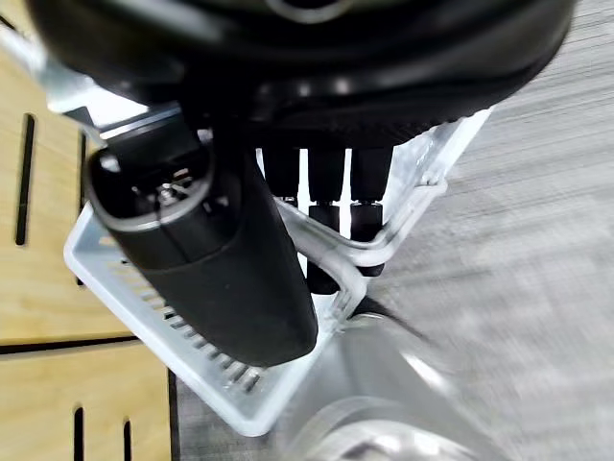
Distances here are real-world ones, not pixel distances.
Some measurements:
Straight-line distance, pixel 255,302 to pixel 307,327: 2.5 cm.
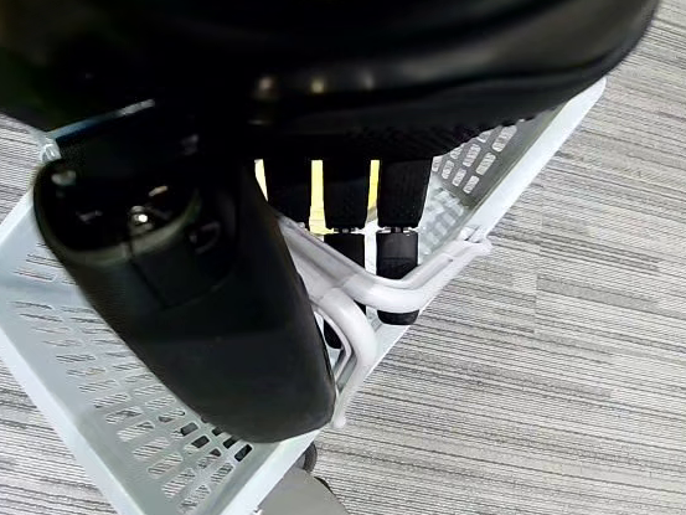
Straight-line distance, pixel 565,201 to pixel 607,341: 25.4 cm.
